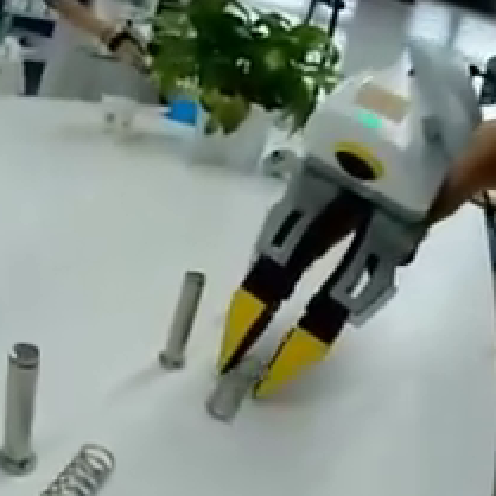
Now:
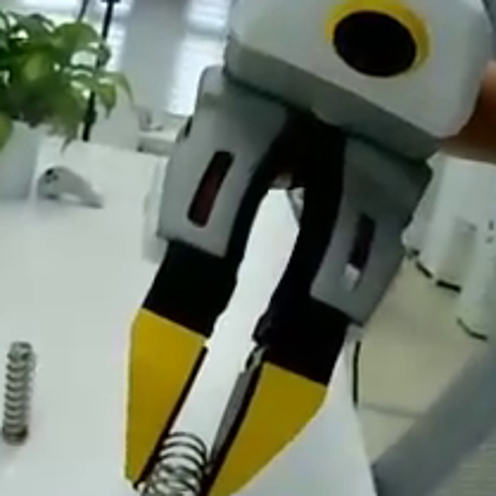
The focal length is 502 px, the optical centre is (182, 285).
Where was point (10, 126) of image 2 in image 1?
[248, 107]
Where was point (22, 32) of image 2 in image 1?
[263, 27]
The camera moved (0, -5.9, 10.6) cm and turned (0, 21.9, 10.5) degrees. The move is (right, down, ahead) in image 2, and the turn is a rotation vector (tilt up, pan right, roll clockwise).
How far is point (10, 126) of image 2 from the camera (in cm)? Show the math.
In image 1: (248, 107)
Lens distortion: too large to triangulate
Estimated depth ≈ 70.3 cm
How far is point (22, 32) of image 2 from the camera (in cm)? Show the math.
In image 1: (263, 27)
Lens distortion: too large to triangulate
Estimated depth ≈ 68.1 cm
